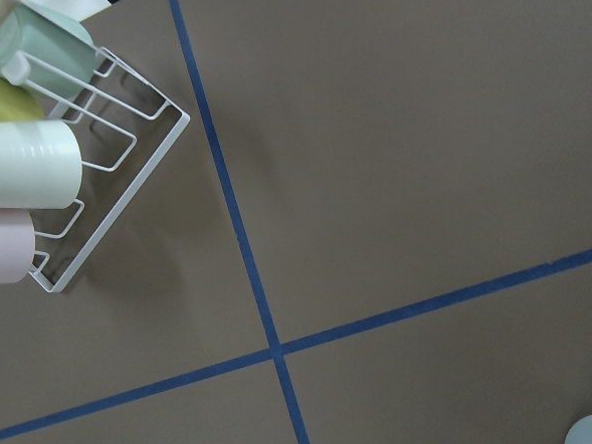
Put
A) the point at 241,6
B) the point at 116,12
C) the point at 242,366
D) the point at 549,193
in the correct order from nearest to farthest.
1. the point at 549,193
2. the point at 242,366
3. the point at 241,6
4. the point at 116,12

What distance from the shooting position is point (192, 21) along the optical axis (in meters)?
0.469

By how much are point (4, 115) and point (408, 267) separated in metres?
0.341

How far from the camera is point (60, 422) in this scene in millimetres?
460

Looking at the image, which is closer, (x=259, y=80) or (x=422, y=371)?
(x=422, y=371)

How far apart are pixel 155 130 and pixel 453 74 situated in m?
0.281

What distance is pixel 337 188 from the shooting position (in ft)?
1.353

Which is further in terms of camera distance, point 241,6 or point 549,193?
point 241,6

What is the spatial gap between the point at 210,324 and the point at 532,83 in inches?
13.55

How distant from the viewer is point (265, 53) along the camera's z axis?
0.444 metres

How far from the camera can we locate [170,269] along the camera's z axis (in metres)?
0.446

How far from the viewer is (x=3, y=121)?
1.162ft

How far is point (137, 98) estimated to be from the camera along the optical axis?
469mm

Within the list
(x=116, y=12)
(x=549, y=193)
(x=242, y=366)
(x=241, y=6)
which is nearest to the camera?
(x=549, y=193)

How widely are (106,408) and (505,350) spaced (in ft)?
1.197

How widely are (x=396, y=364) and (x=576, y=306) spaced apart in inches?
5.66

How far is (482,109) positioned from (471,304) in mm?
160

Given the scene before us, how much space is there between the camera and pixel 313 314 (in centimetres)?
40.6

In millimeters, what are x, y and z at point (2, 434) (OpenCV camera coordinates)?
(-302, 219, 476)

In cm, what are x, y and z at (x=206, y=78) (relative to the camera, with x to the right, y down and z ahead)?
(-8.8, -14.0, 45.8)

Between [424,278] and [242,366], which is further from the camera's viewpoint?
[242,366]

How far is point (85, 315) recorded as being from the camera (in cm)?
46.5

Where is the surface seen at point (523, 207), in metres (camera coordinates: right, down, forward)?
(0.180, -0.012, 0.372)
